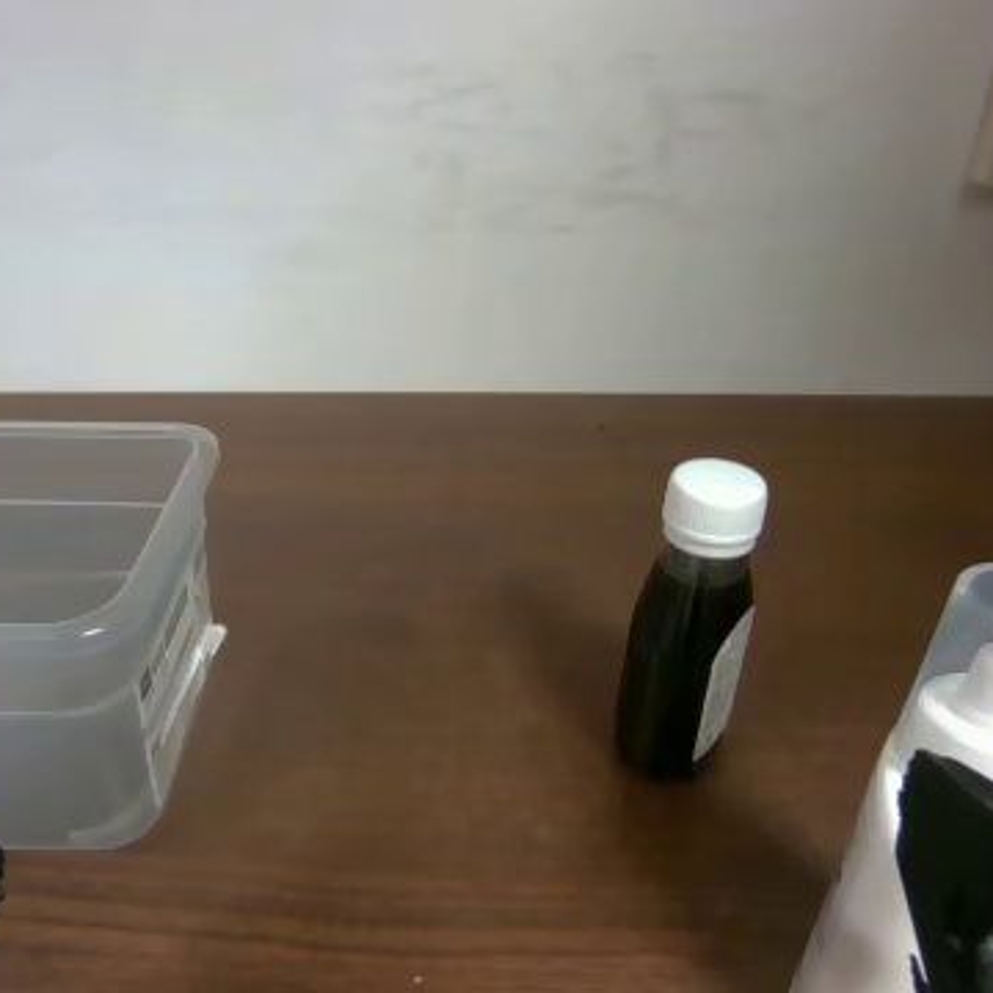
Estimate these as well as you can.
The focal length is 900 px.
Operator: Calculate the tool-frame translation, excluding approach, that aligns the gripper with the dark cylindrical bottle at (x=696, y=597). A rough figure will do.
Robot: right 4 inches; down 3 inches
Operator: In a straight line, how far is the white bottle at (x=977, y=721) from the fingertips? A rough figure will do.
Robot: 5 inches
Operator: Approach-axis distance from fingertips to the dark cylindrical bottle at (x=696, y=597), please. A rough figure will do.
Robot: 7 inches
